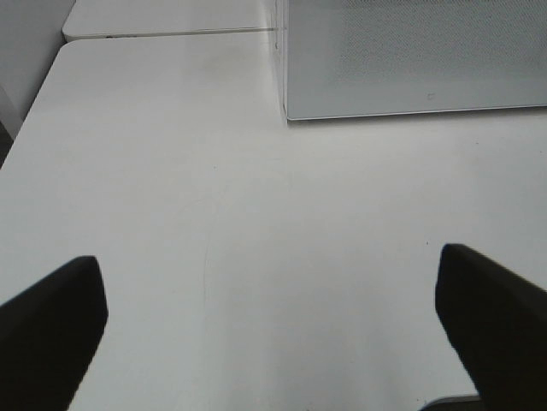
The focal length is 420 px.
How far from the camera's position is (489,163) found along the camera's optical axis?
0.49 metres

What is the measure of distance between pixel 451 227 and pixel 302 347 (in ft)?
0.65

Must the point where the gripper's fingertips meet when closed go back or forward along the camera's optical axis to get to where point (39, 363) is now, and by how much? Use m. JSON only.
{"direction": "back", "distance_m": 0.030}

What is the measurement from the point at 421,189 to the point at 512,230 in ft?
0.31

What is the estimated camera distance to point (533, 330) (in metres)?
0.08

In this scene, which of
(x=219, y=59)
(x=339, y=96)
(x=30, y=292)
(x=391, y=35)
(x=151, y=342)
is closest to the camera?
(x=30, y=292)

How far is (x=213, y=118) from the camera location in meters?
0.56

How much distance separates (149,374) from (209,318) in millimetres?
64

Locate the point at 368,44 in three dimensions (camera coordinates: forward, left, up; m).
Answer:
(0.462, -0.105, 0.155)

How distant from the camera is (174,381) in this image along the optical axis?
339mm

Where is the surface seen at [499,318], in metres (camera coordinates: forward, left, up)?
(0.094, -0.050, -0.029)

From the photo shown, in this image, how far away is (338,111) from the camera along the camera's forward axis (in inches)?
20.79

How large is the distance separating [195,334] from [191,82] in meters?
0.38

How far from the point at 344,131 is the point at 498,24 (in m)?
0.20

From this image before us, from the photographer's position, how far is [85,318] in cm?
10.9

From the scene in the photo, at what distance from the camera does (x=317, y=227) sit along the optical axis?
1.430ft

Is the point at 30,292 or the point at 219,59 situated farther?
the point at 219,59

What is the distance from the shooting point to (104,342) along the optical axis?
36.2 cm

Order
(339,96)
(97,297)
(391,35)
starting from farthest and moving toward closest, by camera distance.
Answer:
(339,96) → (391,35) → (97,297)

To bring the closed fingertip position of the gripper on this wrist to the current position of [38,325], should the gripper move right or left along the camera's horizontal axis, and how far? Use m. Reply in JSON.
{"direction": "left", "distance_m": 0.049}

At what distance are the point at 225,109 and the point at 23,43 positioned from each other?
0.30 m

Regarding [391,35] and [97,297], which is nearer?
[97,297]

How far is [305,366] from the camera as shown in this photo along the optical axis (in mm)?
344

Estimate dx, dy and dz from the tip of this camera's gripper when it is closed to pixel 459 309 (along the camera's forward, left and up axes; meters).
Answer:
(-0.010, -0.049, 0.000)

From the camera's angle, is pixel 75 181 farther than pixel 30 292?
Yes

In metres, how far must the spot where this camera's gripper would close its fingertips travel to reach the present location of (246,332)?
0.26

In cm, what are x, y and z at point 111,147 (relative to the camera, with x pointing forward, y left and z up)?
(52.6, 19.9, 4.9)
